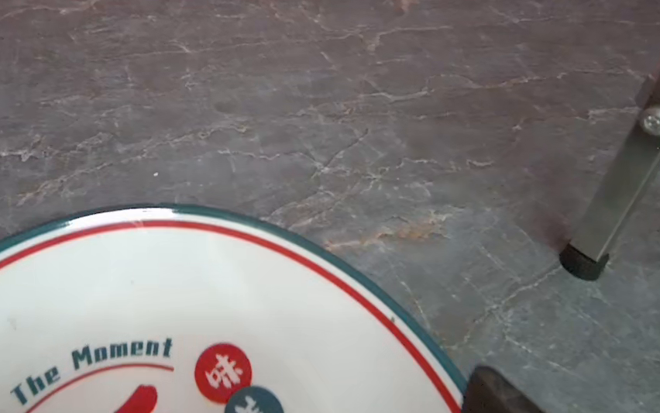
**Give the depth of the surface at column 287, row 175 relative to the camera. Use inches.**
11.4 inches

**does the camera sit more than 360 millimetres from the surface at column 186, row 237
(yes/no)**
No

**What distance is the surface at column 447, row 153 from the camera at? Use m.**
0.320 metres

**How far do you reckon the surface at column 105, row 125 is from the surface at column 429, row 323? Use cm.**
19.9 centimetres

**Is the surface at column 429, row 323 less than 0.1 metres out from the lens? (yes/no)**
No

